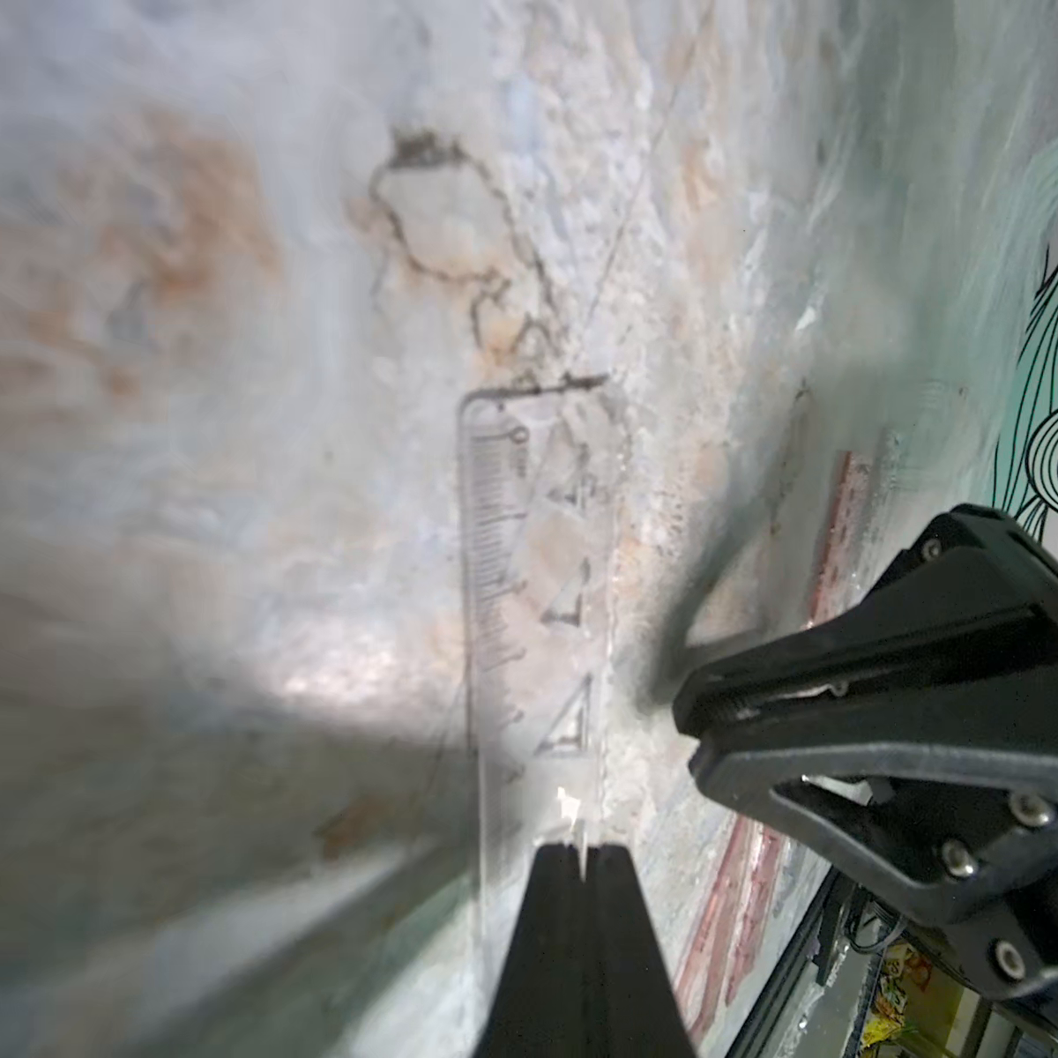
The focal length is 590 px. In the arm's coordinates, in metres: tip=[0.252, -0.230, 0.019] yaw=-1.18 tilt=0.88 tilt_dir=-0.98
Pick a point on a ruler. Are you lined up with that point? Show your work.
Ruler: pixel (536, 443)
Going straight down, the gripper lands at: (524, 833)
Error right in the image ≈ 0.003 m
Error up in the image ≈ 0.064 m
Image right, in the arm's axes = (cos(yaw), sin(yaw)) = (cos(-1.18), sin(-1.18)) = (0.381, -0.925)
Image up, in the arm's axes = (-sin(yaw), cos(yaw)) = (0.925, 0.381)
Move = error right * image right + error up * image up = 0.003 * (0.381, -0.925) + 0.064 * (0.925, 0.381) = (0.060, 0.022) m
Goal = tip + move = (0.252, -0.230) + (0.060, 0.022) = (0.312, -0.208) m
Length of the move = sqrt(0.060^2 + 0.022^2) = 0.064 m
Lined up (within 0.02 m)? 0.064 >= 0.02, so no
